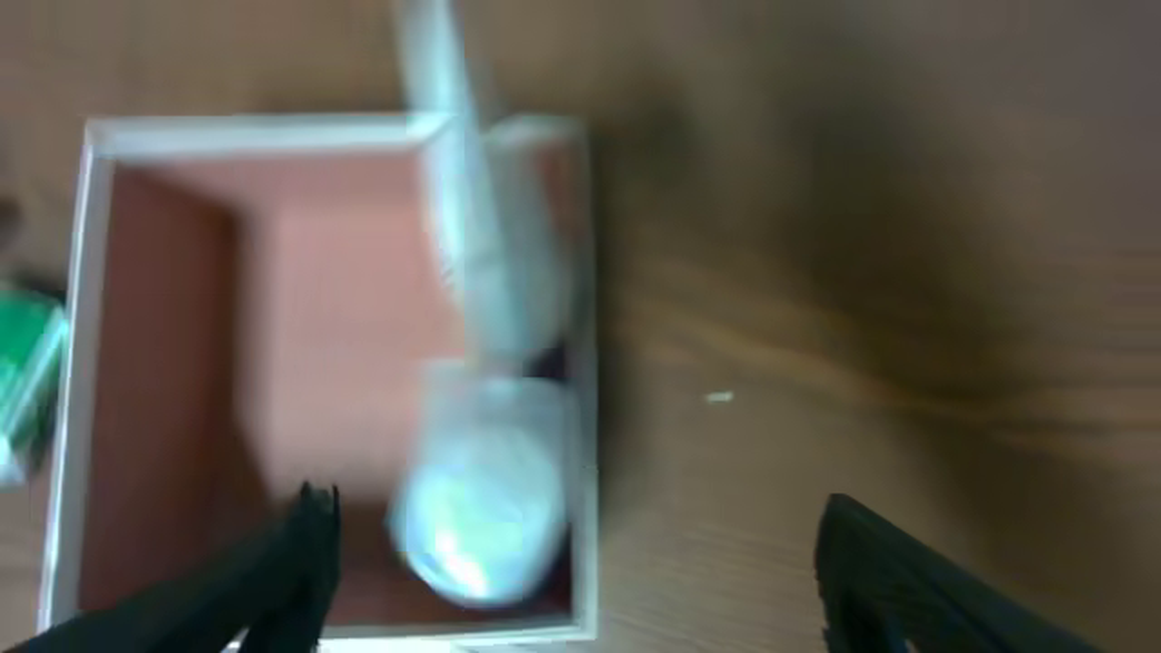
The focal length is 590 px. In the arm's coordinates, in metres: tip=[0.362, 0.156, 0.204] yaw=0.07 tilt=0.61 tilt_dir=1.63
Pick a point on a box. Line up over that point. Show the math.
Box: at (263, 314)
Where the gripper would land: (573, 482)
Offset right in the picture ≈ -0.167 m
Offset up in the picture ≈ 0.080 m
Picture right, in the arm's axes = (cos(yaw), sin(yaw)) = (cos(0.07), sin(0.07)) = (0.998, 0.070)
Picture up, in the arm's axes = (-sin(yaw), cos(yaw)) = (-0.070, 0.998)
Move = offset right × picture right + offset up × picture up = -0.167 × (0.998, 0.070) + 0.080 × (-0.070, 0.998) = (-0.172, 0.068) m
Goal = tip + move = (0.362, 0.156) + (-0.172, 0.068) = (0.190, 0.224) m
Distance to move = √((-0.172)² + 0.068²) = 0.185 m
Lined up before the move (within 0.02 m)? 0.185 ≥ 0.02, so no
